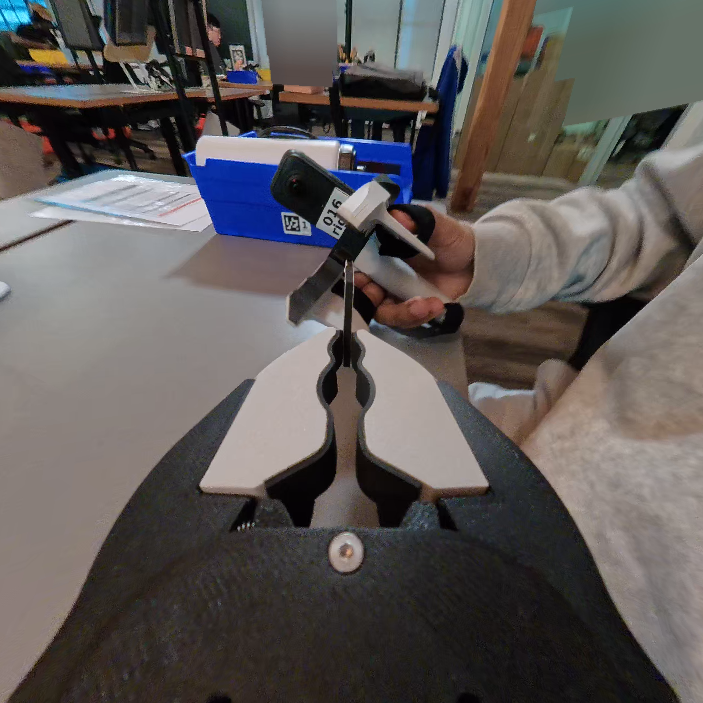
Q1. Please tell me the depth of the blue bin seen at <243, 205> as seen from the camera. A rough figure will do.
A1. 40 centimetres.

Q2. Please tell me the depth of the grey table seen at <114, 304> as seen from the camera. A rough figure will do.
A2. 31 centimetres.

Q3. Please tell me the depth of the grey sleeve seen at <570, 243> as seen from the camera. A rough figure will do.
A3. 27 centimetres.

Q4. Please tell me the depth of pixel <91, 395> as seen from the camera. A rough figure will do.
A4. 23 centimetres.

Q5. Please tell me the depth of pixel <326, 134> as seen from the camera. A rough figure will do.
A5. 265 centimetres.

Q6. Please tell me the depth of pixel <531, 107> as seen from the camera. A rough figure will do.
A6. 330 centimetres.

